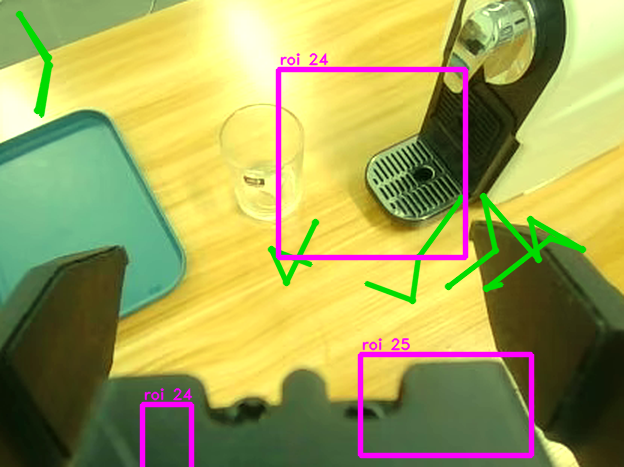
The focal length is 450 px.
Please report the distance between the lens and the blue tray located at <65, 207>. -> 43.7 cm.
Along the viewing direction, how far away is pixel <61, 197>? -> 44.2 cm.
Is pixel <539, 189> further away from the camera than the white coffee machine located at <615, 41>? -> Yep.
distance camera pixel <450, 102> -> 39.3 cm.
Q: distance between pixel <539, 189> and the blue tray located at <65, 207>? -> 47.0 cm.
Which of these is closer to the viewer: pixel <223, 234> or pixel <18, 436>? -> Pixel <18, 436>.
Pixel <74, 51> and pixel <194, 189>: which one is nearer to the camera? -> Pixel <194, 189>.
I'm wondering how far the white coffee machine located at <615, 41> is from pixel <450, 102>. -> 12.2 cm.
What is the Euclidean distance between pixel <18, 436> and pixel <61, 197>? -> 42.4 cm.
